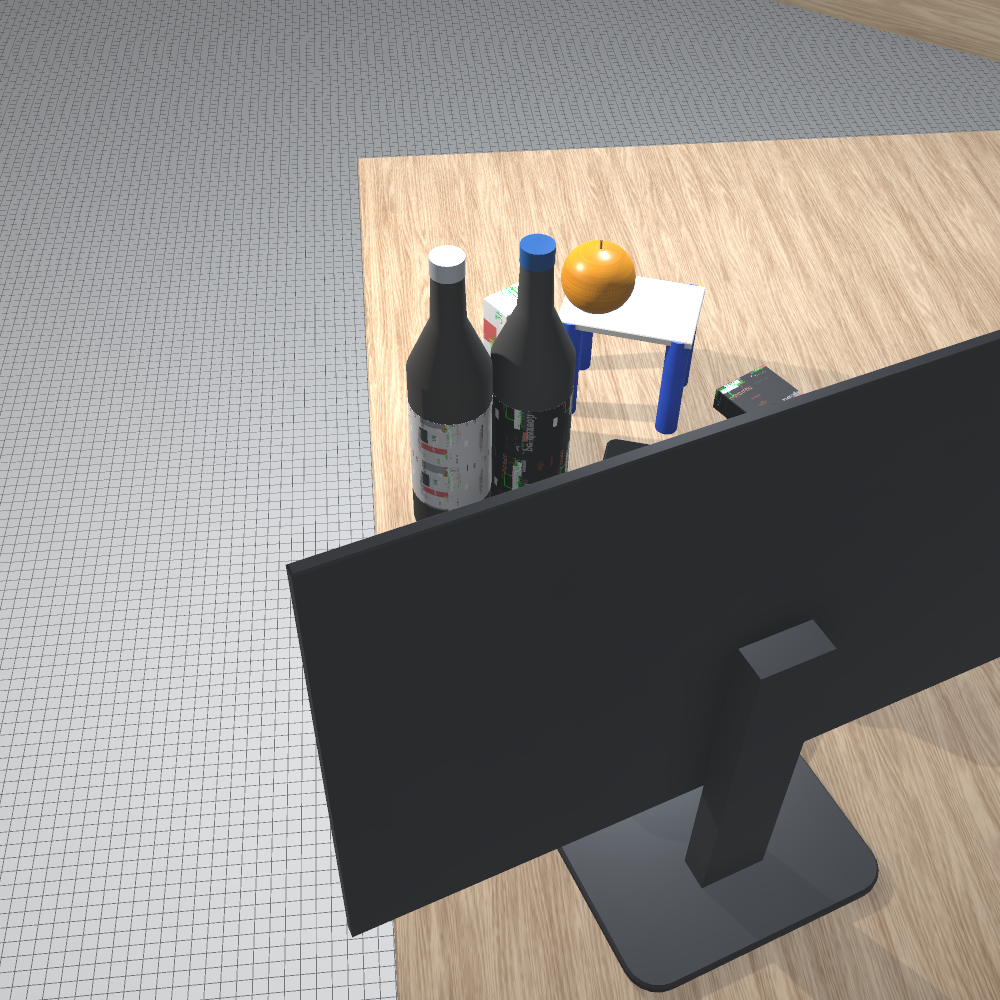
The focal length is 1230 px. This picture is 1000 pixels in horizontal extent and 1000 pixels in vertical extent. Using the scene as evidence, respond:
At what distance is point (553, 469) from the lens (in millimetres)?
1153

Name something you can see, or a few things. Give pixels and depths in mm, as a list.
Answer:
- bottle [532,378]: 1064 mm

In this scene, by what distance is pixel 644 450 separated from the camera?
587mm

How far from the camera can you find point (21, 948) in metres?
1.58

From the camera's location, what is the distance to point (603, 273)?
3.882 ft

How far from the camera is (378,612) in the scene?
0.57 meters

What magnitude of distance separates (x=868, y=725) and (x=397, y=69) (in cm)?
261.4

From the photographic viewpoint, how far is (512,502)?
563 millimetres

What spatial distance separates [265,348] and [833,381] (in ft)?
4.48

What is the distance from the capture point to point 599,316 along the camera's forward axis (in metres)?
1.23

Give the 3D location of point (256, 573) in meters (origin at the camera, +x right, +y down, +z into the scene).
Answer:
(-0.401, 0.121, 2.023)

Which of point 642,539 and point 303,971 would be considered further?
point 303,971

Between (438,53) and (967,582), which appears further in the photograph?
(438,53)

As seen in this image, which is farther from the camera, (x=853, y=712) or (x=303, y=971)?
(x=303, y=971)

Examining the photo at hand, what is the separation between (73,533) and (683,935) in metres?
1.48

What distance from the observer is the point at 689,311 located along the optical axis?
1.24 metres

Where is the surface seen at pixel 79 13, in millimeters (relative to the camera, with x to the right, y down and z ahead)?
(-1172, -1356, 3424)

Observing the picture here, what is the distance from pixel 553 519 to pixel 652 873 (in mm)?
458
